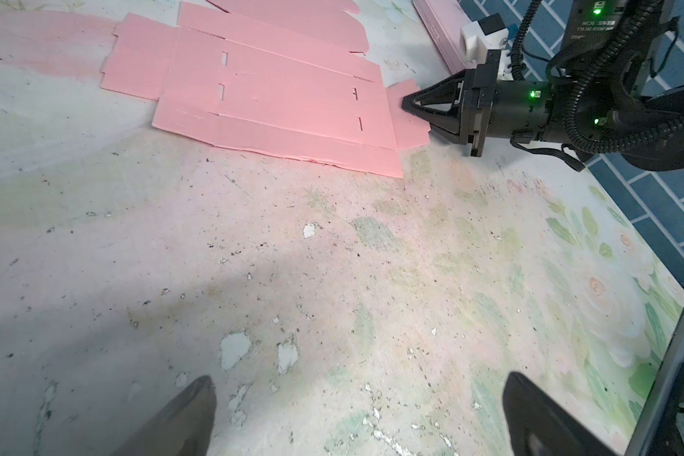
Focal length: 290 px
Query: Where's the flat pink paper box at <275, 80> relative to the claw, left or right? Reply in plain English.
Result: Horizontally, the flat pink paper box at <275, 80> is offset from the gripper to the left.
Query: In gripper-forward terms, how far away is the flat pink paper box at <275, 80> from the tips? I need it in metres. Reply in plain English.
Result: Only counting the approach direction, the flat pink paper box at <275, 80> is forward of the fingertip plane by 0.288 meters.
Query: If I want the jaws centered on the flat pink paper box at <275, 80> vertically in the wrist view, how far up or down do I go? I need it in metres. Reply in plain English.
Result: From the hand camera's perspective, the flat pink paper box at <275, 80> is offset from the gripper centerline by 0.068 meters up.
